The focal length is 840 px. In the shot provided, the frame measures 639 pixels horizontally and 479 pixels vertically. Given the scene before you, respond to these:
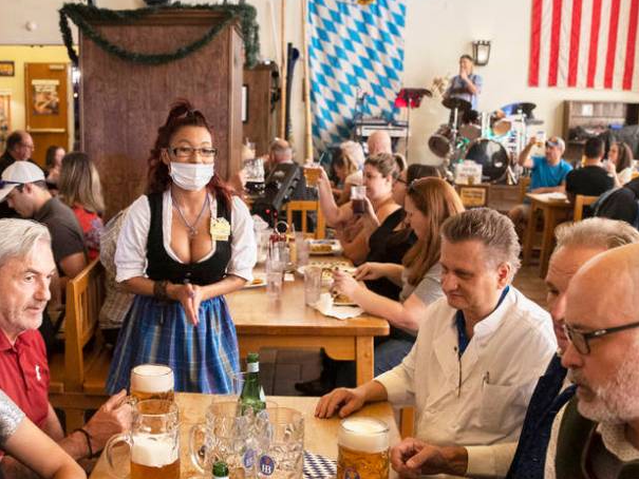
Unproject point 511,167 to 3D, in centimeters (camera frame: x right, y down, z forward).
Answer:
(261, -98, 1182)

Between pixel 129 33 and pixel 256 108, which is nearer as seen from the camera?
pixel 129 33

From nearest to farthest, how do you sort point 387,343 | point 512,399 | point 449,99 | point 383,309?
point 512,399 < point 383,309 < point 387,343 < point 449,99

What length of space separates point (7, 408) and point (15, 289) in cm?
40

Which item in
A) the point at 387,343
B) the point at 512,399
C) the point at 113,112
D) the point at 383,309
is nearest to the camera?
the point at 512,399

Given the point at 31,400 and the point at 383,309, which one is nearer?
the point at 31,400

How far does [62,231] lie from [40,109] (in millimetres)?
10223

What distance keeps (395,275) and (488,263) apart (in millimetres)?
1785

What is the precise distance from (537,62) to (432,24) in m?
1.68

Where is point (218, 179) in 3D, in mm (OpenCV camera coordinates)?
(-397, -232, 3257)

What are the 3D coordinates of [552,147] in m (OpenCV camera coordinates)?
(2.80, -1.11, 10.48)

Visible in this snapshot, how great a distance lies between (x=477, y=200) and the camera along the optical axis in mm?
9815

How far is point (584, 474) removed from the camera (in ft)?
5.10

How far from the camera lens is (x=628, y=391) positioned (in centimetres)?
139

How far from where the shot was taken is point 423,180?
3.54 metres

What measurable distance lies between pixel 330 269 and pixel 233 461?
2575 mm

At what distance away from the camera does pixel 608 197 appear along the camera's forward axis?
22.3ft

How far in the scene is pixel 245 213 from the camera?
10.6 feet

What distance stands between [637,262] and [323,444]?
3.18 feet

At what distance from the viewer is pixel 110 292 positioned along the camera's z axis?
391 centimetres

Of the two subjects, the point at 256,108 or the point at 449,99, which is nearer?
the point at 256,108

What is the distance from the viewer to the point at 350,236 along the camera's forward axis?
5.27 meters

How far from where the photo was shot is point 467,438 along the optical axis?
231 centimetres
